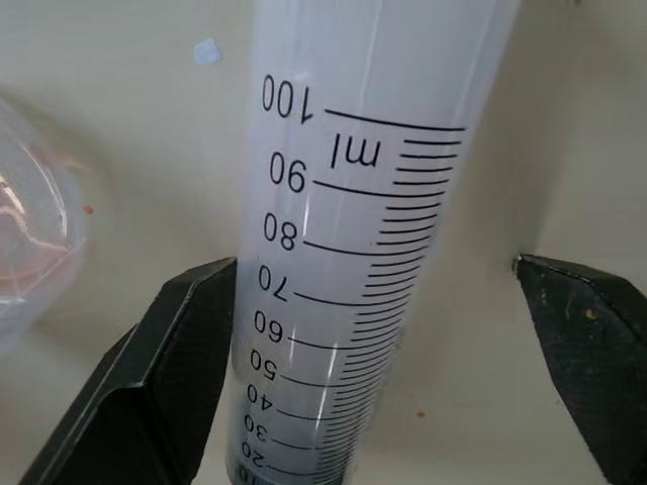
Please report the distance between the lens and the syringe barrel at <365, 201>. Reply in plain English.
Answer:
From the lens, the syringe barrel at <365, 201> is about 64 mm away.
Quick one: depth of the point at <270, 79>? Reply in plain English.
Answer:
Measured from the camera, the point at <270, 79> is 63 mm away.
How far does the point at <61, 168> lie from the point of view of this shot? Reply in plain English.
Answer:
From the lens, the point at <61, 168> is about 96 mm away.
How far away does the point at <190, 171> sit from the point where this was shot? Reply in plain English.
Answer:
The z-distance from the camera to the point at <190, 171> is 96 mm.
What's the straight distance from the syringe barrel at <365, 201> over to the point at <94, 227>? Reply in plain English.
Answer:
The 3D distance between the syringe barrel at <365, 201> and the point at <94, 227> comes to 74 mm.
Depth to the point at <182, 470>, please. Reply in plain English.
Answer:
Looking through the camera, the point at <182, 470> is about 67 mm away.
Estimate the camera's range to the point at <180, 212>. Reply in plain English.
Answer:
Looking through the camera, the point at <180, 212> is about 100 mm away.
How far is the point at <207, 247> from me, looking through this camera? Reply in plain English.
Answer:
Relative to the camera, the point at <207, 247> sits at a depth of 104 mm.
